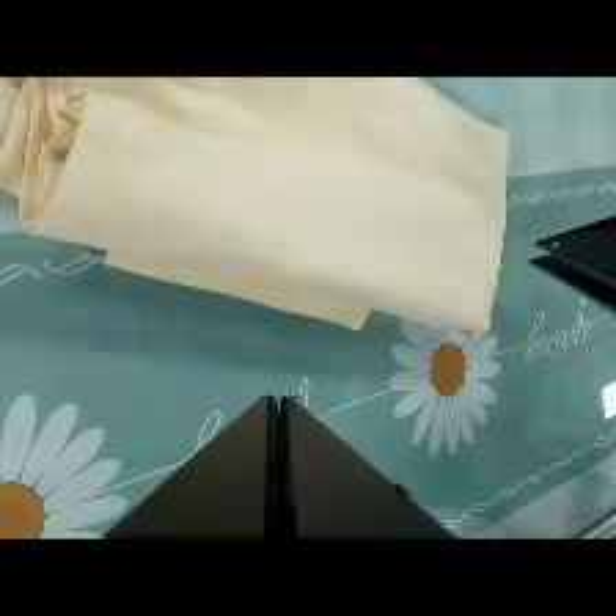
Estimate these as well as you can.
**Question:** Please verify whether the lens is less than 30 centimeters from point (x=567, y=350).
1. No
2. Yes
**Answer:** 1

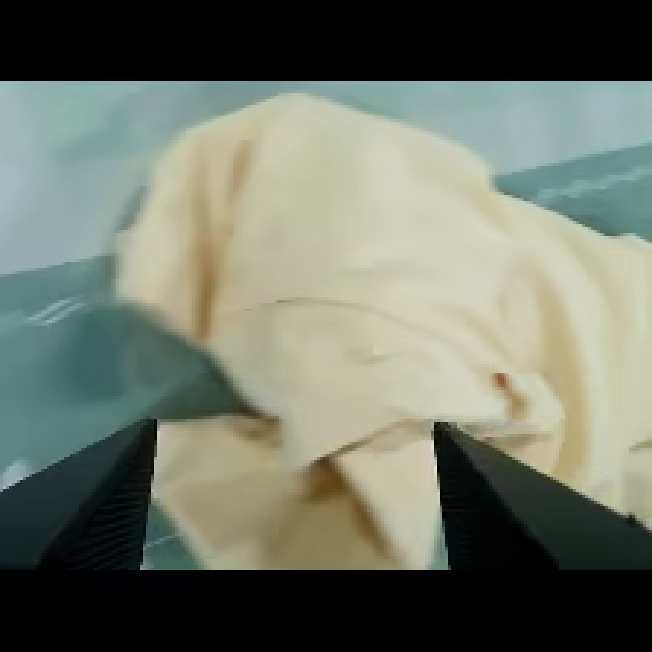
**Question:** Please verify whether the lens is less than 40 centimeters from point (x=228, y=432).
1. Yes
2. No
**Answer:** 1

